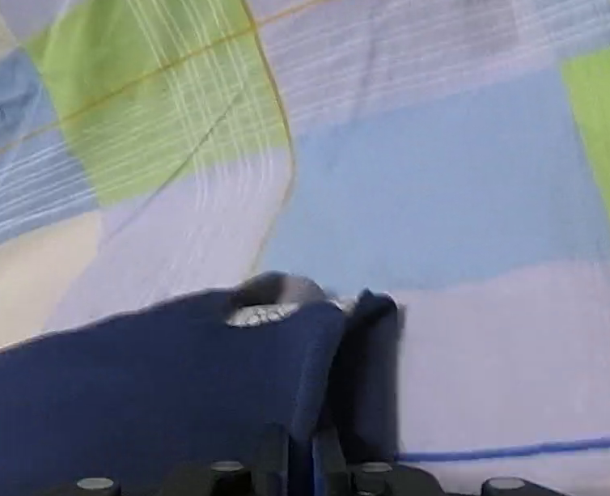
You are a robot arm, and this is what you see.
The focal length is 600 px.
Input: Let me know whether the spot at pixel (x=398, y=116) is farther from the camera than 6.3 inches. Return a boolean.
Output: true
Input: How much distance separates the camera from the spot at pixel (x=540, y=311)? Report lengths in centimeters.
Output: 18.5 centimeters
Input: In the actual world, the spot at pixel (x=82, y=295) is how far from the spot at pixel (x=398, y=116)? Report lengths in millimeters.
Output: 228 millimeters
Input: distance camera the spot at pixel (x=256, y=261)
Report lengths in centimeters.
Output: 29.8 centimeters
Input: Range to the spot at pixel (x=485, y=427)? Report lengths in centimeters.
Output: 16.0 centimeters
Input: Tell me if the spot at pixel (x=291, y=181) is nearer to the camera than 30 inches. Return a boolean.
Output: true
